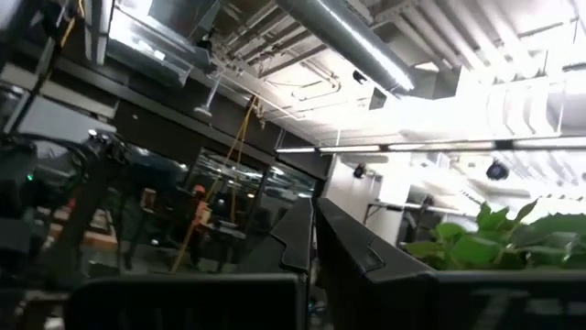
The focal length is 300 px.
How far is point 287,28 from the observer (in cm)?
276.7

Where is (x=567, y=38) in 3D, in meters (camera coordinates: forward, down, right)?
(1.935, -0.809, 1.789)

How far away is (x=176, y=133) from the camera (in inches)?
160.75

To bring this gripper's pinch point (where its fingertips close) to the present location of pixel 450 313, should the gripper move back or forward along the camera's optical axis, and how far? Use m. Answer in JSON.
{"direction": "back", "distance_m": 0.073}

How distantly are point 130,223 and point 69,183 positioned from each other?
374.7cm

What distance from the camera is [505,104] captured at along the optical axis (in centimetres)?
238.4

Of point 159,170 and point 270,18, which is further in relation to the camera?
point 159,170

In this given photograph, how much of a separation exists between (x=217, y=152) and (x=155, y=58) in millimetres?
1446

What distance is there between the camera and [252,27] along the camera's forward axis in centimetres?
286.2

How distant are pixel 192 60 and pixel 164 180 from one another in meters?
1.592

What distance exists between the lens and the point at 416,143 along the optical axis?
9.646 feet

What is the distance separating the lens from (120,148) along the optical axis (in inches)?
24.66

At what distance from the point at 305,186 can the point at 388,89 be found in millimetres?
2704

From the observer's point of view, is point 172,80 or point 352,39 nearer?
point 352,39

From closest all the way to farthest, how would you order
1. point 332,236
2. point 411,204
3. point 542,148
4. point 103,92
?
point 332,236
point 542,148
point 103,92
point 411,204

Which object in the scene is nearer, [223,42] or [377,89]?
[377,89]

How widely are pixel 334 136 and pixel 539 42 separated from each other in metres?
2.729

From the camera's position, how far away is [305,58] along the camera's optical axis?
3.105 meters

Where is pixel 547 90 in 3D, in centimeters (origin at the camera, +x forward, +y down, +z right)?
(224.8, -55.5, 193.2)

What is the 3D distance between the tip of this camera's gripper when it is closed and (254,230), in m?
4.474

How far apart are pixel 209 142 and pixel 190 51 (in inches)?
54.45

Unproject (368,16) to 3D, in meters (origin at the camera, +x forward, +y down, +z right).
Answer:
(2.124, -1.049, 0.545)

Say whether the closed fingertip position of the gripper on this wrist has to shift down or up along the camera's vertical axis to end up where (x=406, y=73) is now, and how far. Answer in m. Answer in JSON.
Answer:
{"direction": "up", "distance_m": 0.718}

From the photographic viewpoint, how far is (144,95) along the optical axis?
3.929m

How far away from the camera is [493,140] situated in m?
2.351

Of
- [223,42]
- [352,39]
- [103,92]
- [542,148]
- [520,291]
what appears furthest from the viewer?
[103,92]

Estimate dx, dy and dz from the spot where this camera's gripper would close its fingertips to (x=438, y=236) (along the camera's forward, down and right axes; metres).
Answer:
(0.182, 0.052, 0.132)
